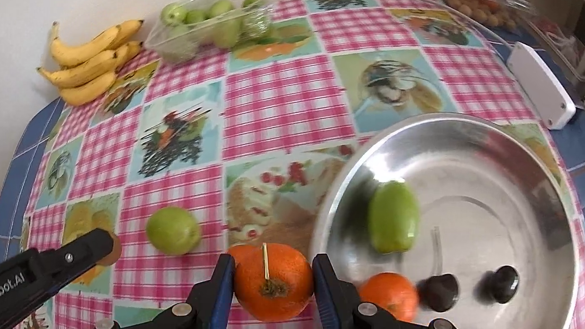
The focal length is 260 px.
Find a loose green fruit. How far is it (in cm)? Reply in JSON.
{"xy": [173, 229], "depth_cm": 18.2}
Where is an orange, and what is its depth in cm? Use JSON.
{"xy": [273, 280], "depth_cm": 10.2}
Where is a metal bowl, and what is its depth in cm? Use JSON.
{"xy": [461, 120], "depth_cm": 16.0}
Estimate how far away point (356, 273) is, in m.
0.166
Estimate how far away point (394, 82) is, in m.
0.228
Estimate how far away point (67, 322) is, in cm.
20.3
